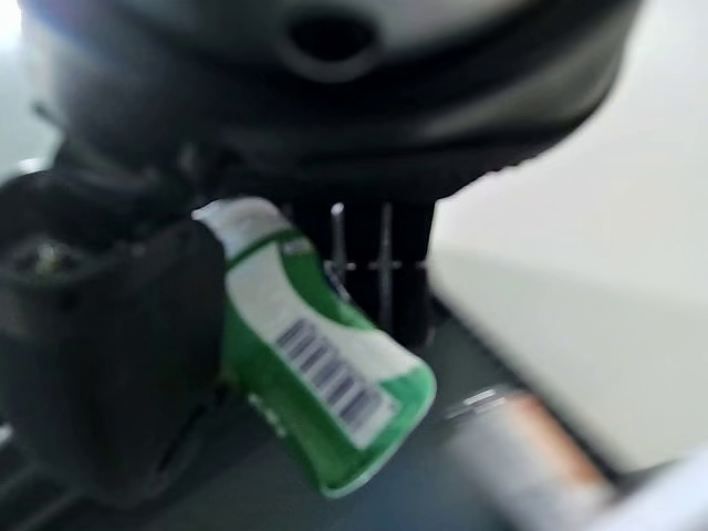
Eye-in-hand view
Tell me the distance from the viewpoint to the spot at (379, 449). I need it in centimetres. 7 cm.
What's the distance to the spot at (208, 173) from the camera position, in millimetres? 64 mm.
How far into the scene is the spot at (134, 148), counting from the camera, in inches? 2 in.
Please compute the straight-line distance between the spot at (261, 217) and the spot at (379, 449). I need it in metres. 0.06 m.
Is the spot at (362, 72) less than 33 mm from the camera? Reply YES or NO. NO.
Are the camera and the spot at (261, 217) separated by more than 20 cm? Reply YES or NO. NO.
